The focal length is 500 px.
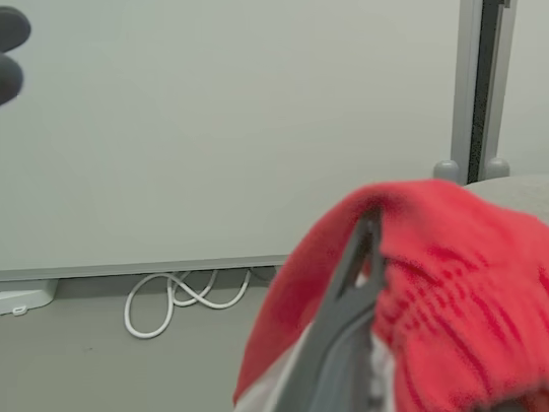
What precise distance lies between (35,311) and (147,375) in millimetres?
282

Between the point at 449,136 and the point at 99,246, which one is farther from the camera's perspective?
the point at 99,246

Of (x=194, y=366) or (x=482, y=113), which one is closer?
(x=482, y=113)

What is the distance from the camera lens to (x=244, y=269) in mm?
967

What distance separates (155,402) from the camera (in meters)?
0.743

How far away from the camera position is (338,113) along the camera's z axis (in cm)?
71.8

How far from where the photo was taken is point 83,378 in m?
0.804

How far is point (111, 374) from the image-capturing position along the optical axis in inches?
31.40

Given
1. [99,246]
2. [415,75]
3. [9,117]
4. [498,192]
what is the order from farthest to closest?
[99,246]
[9,117]
[415,75]
[498,192]

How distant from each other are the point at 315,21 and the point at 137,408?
571 millimetres

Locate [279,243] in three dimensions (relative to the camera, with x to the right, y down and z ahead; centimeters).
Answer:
(0.9, 6.1, 84.3)

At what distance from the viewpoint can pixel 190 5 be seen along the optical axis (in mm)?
669

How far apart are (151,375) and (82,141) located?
350 millimetres

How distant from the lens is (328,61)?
68.1 cm

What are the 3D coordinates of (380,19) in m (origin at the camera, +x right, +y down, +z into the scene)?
(0.136, -0.247, 0.644)

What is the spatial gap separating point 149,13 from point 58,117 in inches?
7.99

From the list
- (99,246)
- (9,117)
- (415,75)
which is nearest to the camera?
(415,75)

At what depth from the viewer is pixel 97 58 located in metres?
0.720

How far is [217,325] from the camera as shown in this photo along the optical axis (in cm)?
85.5

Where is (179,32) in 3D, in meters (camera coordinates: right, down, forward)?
(-0.120, -0.224, 0.688)

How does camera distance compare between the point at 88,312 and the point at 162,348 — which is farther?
the point at 88,312

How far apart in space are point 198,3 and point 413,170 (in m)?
0.372

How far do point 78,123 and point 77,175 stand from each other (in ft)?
0.275
